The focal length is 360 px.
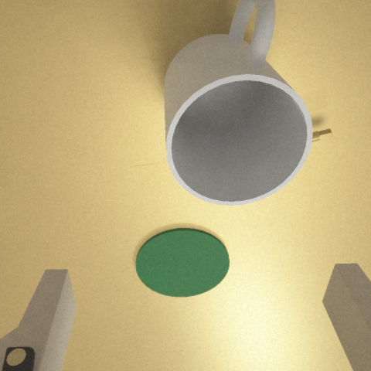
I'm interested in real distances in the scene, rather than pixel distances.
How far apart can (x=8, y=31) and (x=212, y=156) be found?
17.2 cm

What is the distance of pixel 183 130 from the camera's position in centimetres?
28.2

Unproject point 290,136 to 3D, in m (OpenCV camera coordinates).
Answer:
(0.065, -0.031, 0.226)

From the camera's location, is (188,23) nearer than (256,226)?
Yes

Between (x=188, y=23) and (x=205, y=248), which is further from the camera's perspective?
(x=205, y=248)

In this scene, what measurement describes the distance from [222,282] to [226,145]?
19.1cm

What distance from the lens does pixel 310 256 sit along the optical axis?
0.394 metres

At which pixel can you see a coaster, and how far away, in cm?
(182, 262), 38.2 cm

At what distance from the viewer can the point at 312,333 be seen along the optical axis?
47.4 cm

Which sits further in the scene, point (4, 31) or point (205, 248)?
point (205, 248)

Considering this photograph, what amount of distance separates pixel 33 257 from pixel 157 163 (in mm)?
176

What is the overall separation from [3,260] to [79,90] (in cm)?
21.2

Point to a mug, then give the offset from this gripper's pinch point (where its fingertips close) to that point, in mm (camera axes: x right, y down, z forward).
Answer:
(234, 118), offset (35, -89, 171)

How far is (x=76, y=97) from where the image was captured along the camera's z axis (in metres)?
0.279

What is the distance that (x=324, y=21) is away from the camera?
0.858ft

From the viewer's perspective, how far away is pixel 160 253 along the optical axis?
373 millimetres

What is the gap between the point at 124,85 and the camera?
0.907ft

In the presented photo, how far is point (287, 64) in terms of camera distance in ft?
0.906

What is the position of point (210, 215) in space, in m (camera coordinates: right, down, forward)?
(0.024, 0.029, 0.354)
